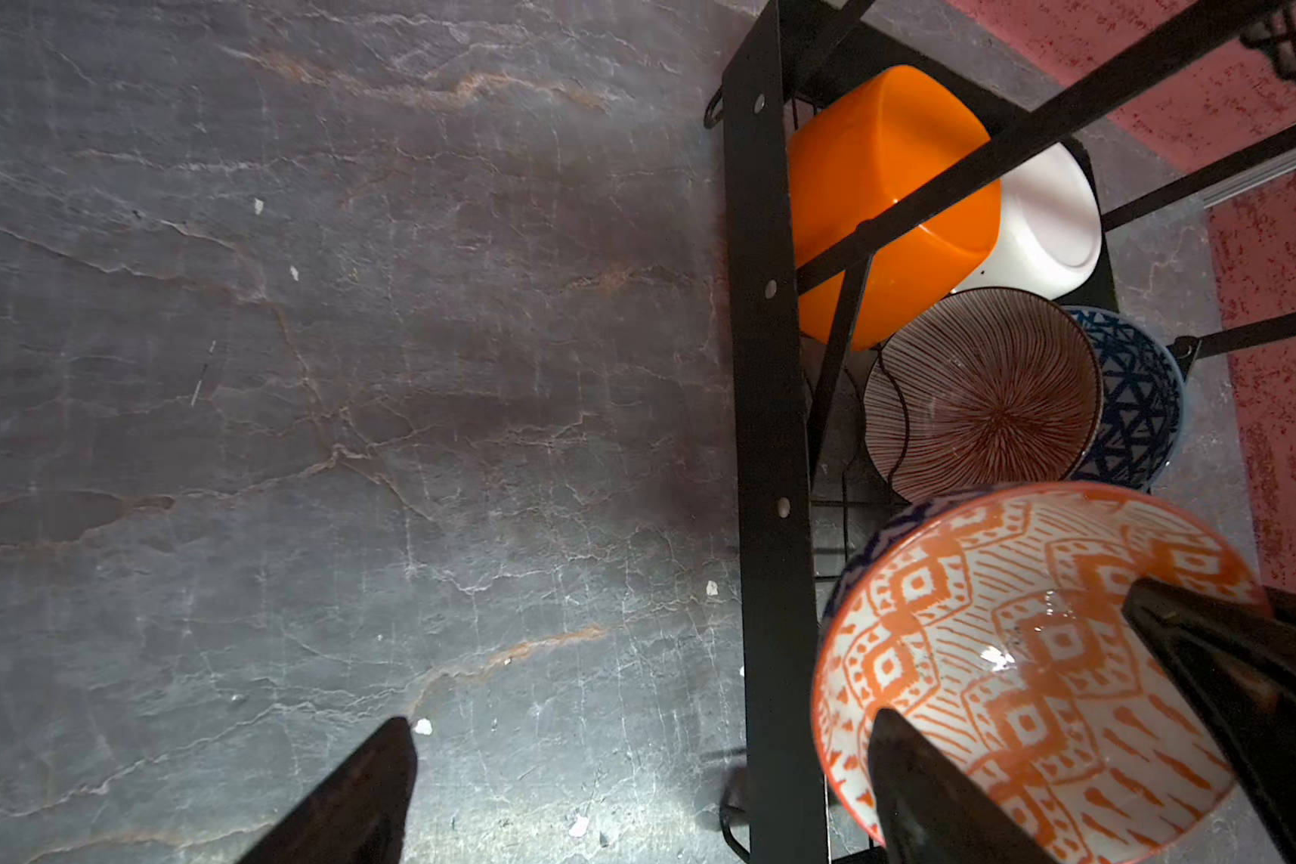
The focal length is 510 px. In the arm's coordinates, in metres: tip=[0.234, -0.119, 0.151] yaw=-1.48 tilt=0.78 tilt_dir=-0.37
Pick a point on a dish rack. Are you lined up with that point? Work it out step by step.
Dish rack: at (806, 54)
Going straight down, the gripper lands at: (510, 641)
Error right in the picture ≈ 0.107 m
Error up in the picture ≈ 0.247 m
Picture right, in the arm's axes = (cos(yaw), sin(yaw)) = (cos(-1.48), sin(-1.48)) = (0.091, -0.996)
Picture up, in the arm's axes = (-sin(yaw), cos(yaw)) = (0.996, 0.091)
Move = error right × picture right + error up × picture up = 0.107 × (0.091, -0.996) + 0.247 × (0.996, 0.091) = (0.256, -0.084) m
Goal = tip + move = (0.234, -0.119) + (0.256, -0.084) = (0.490, -0.203) m
Distance to move = √(0.256² + (-0.084)²) = 0.269 m
Lined up (within 0.02 m)? 0.269 ≥ 0.02, so no
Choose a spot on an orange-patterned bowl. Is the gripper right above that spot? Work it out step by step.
Orange-patterned bowl: at (977, 634)
Going straight down, the gripper lands at: (510, 641)
Error right in the picture ≈ 0.144 m
Error up in the picture ≈ 0.008 m
Picture right, in the arm's axes = (cos(yaw), sin(yaw)) = (cos(-1.48), sin(-1.48)) = (0.091, -0.996)
Picture up, in the arm's axes = (-sin(yaw), cos(yaw)) = (0.996, 0.091)
Move = error right × picture right + error up × picture up = 0.144 × (0.091, -0.996) + 0.008 × (0.996, 0.091) = (0.021, -0.143) m
Goal = tip + move = (0.234, -0.119) + (0.021, -0.143) = (0.255, -0.262) m
Distance to move = √(0.021² + (-0.143)²) = 0.145 m
Lined up (within 0.02 m)? 0.145 ≥ 0.02, so no
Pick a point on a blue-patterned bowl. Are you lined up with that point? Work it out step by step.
Blue-patterned bowl: at (1143, 401)
Going straight down, the gripper lands at: (510, 641)
Error right in the picture ≈ 0.324 m
Error up in the picture ≈ 0.114 m
Picture right, in the arm's axes = (cos(yaw), sin(yaw)) = (cos(-1.48), sin(-1.48)) = (0.091, -0.996)
Picture up, in the arm's axes = (-sin(yaw), cos(yaw)) = (0.996, 0.091)
Move = error right × picture right + error up × picture up = 0.324 × (0.091, -0.996) + 0.114 × (0.996, 0.091) = (0.143, -0.312) m
Goal = tip + move = (0.234, -0.119) + (0.143, -0.312) = (0.377, -0.431) m
Distance to move = √(0.143² + (-0.312)²) = 0.343 m
Lined up (within 0.02 m)? 0.343 ≥ 0.02, so no
